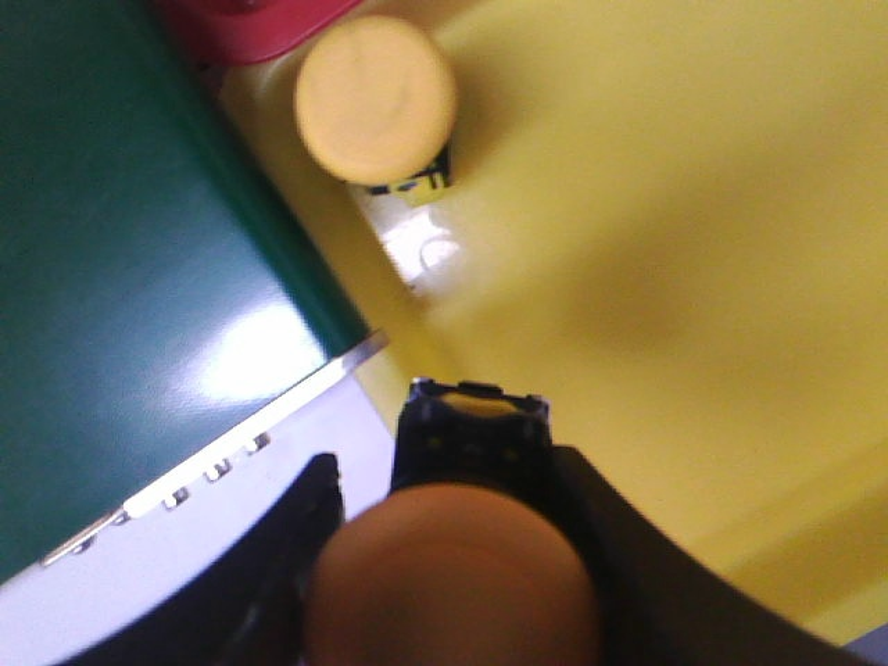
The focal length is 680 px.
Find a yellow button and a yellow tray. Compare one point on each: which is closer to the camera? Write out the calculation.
Yellow button: at (375, 100), depth: about 16.2 cm
Yellow tray: at (661, 221), depth: about 23.4 cm
Depths: 16.2 < 23.4
Closer: yellow button
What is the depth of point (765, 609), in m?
0.069
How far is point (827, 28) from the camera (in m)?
0.222
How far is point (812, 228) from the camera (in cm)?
23.1
